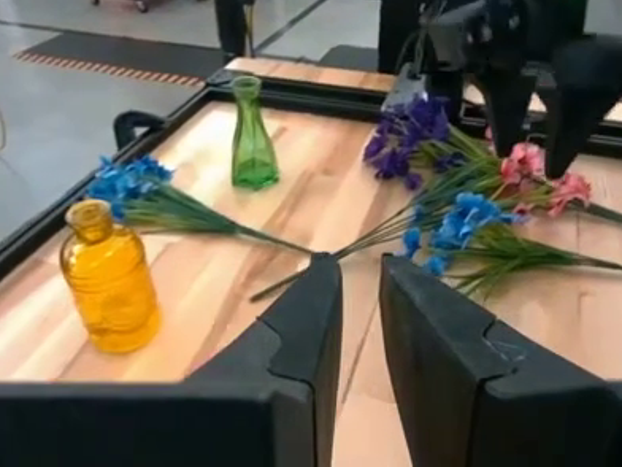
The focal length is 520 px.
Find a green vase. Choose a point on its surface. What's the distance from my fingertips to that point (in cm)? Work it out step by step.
Where the fingertips would meet: pixel (363, 275), depth ≈ 11.0 cm
Green vase: pixel (256, 172), depth ≈ 62.8 cm
Ahead = object depth − fingertip depth = 62.8 − 11.0 = 51.8 cm
Right of the fingertips ≈ -8.2 cm
Down from the fingertips ≈ -3.5 cm
Distance = √(ahead² + right² + down²) = √(51.8² + (-8.2)² + (-3.5)²) = 52.6 cm
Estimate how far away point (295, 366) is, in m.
0.061
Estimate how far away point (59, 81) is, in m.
3.026
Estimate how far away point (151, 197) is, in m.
0.581
